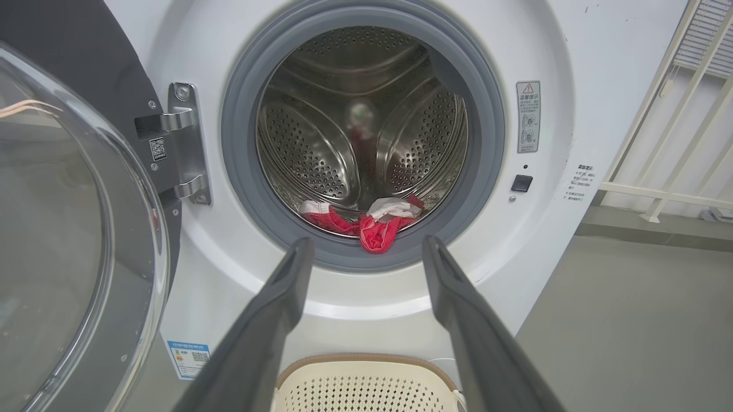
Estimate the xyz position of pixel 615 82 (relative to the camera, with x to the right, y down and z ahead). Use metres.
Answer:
(0.272, -0.158, 0.292)

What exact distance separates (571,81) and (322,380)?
22.34 inches

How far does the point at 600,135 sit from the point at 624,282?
1106 millimetres

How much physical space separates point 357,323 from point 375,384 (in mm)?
151

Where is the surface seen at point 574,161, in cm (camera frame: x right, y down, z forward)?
(25.3, -7.9, 33.5)

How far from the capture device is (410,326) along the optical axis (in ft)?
1.53

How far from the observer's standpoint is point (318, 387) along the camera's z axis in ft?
1.65

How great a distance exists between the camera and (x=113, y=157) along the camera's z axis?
16.4 centimetres

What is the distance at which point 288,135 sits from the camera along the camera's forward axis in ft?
2.26

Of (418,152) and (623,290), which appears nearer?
(418,152)

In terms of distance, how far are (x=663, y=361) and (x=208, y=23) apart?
4.097 ft

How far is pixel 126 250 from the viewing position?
0.21 meters

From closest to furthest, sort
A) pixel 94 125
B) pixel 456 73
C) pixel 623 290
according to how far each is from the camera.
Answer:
1. pixel 94 125
2. pixel 456 73
3. pixel 623 290

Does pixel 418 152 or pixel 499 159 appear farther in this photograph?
pixel 418 152

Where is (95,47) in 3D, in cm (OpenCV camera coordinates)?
(-20.1, -13.2, 19.1)

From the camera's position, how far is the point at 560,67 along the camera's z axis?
291 mm

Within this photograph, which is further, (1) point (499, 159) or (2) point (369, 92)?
(2) point (369, 92)

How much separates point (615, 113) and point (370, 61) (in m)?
0.45

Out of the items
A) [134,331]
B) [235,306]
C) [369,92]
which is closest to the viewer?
[134,331]

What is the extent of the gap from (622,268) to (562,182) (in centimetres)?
119.7

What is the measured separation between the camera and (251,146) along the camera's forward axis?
343mm

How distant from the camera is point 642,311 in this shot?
926 mm

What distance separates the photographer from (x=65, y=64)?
17.0 centimetres
